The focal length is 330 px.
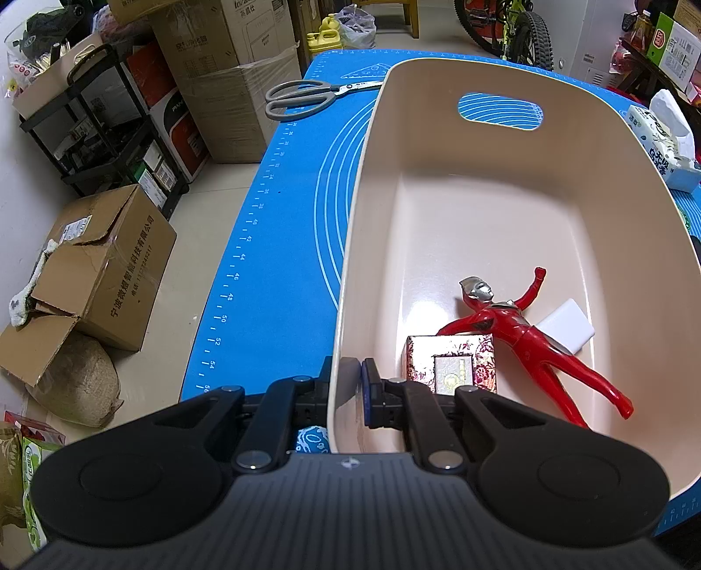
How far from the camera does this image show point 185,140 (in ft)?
2.899

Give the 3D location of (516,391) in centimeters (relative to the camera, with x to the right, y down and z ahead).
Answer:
(11.0, 7.1, 19.4)

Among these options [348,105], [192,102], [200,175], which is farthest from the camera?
[200,175]

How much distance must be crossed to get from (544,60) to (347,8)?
1.248m

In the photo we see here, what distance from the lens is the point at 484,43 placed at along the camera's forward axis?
4.226 ft

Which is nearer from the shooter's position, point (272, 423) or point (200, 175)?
point (272, 423)

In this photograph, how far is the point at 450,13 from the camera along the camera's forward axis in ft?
5.526

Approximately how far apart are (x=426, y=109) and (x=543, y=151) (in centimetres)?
11.8

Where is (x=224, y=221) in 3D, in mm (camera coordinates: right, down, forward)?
(-371, -188, 873)

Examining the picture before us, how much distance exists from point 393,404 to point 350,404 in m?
0.029

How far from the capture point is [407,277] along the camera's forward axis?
24.4cm

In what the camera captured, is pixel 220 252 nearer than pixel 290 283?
No

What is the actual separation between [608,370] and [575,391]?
3.4cm

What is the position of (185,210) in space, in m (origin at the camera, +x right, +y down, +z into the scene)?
(-0.536, -0.244, 0.921)

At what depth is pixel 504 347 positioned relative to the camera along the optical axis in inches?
8.09

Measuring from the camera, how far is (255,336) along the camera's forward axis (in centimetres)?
23.6

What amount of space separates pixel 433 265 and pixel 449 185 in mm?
92

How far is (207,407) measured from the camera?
0.073m

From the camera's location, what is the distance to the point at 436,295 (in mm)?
236

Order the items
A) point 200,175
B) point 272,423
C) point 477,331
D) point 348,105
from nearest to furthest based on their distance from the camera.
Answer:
point 272,423 → point 477,331 → point 348,105 → point 200,175

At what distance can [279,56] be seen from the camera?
31.52 inches

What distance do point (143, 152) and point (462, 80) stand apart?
2.959 feet

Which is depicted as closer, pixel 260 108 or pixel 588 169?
pixel 588 169
